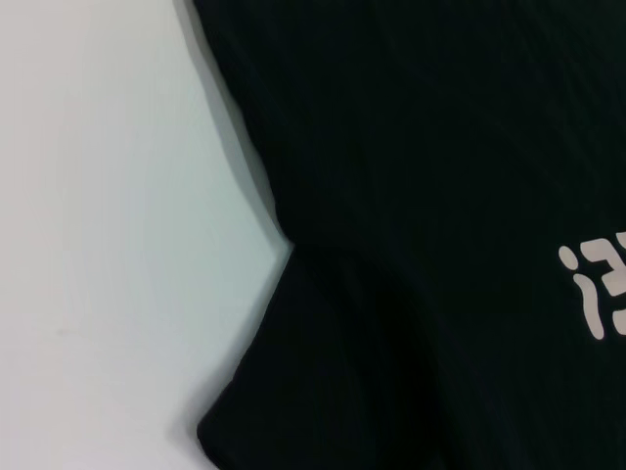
How far back from the lens is pixel [299, 353]? In inches, please. No need to be exact.
About 8 inches.
How far is pixel [412, 190] from where the picture was taken? In inches, please. No need to be exact.
Depth: 11 inches.
what's the real distance pixel [591, 226] to pixel [412, 190]
In inches, please. No need to be exact.
Around 5 inches, point to point.
How much is the distance from pixel [289, 238] to pixel [459, 26]? In inches, please. No need to be exact.
The distance is about 8 inches.
Along the viewing direction, how far away is pixel [363, 444]? In inches, please. No need to be exact.
The depth is 8 inches.
